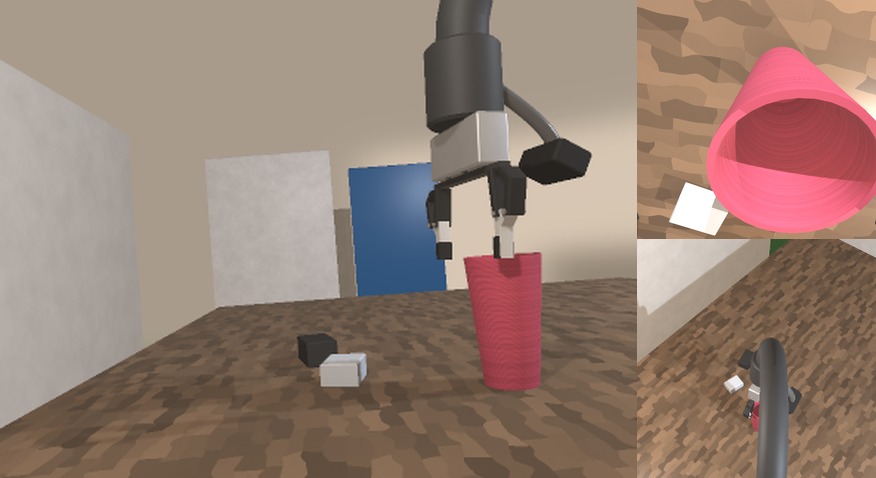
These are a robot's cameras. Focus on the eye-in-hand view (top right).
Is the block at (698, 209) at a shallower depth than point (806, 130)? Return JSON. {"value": false}
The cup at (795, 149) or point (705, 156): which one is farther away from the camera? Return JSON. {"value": "point (705, 156)"}
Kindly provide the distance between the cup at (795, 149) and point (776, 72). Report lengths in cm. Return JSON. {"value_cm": 6.1}
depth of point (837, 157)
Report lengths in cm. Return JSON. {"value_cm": 12.0}
